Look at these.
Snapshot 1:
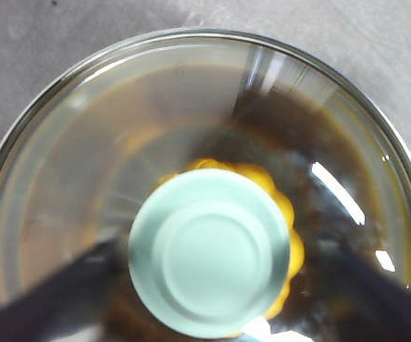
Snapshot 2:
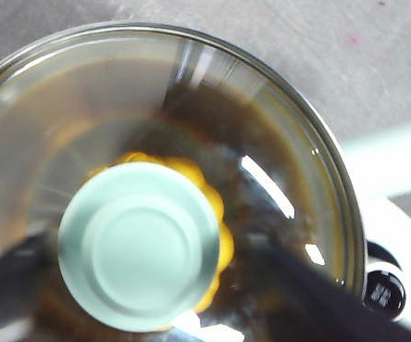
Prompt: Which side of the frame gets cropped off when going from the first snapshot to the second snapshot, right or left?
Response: left

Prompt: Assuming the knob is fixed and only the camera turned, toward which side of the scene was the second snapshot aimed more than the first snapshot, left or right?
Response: right

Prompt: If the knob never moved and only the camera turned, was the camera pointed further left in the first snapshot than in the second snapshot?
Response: yes

